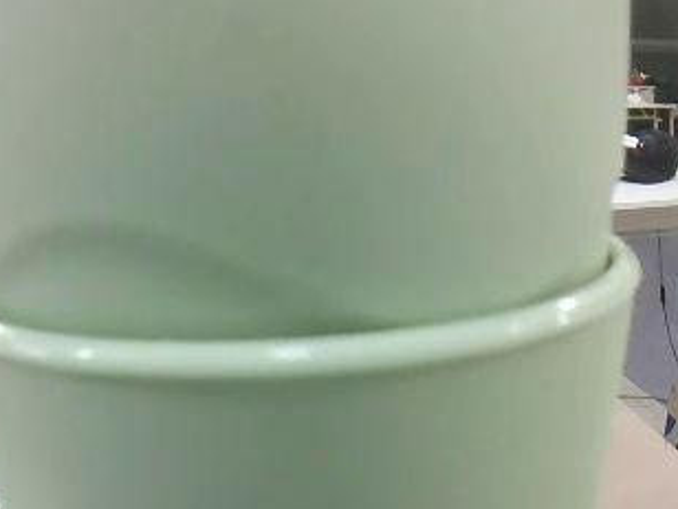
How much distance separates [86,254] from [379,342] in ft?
0.08

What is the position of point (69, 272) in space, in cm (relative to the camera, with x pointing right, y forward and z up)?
(-2.2, 6.1, -0.1)

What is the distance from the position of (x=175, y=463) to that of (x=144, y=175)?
23 mm

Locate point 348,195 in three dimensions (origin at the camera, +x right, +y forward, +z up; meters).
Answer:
(0.001, 0.058, 0.004)

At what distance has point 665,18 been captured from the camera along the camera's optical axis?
6.01 metres

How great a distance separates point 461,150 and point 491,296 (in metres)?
0.01

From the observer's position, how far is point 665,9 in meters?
6.00

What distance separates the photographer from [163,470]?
6.1 centimetres

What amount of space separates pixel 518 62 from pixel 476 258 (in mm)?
16

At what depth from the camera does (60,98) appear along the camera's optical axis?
2.25 inches

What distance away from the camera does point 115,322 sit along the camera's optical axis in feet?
0.20

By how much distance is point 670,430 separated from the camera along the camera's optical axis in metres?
2.50

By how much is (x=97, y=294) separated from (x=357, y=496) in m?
0.03

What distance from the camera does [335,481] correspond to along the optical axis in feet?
0.20

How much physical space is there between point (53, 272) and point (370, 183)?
27 millimetres

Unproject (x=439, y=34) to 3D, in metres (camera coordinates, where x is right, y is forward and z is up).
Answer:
(0.008, 0.057, 0.016)

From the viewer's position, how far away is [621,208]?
1757 millimetres

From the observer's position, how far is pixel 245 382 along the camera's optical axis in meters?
0.06
